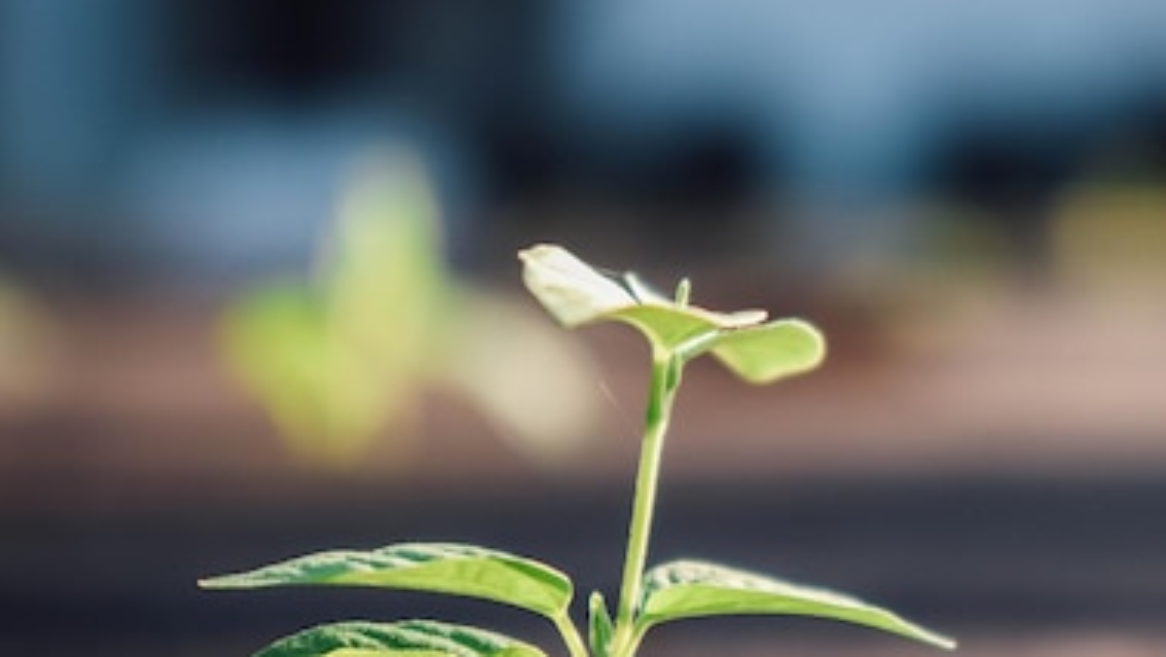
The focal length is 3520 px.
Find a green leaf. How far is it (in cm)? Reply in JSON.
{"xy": [421, 575], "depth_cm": 38.3}
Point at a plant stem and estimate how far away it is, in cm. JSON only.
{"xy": [624, 633], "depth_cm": 40.3}
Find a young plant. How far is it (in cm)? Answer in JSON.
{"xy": [646, 603], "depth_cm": 39.9}
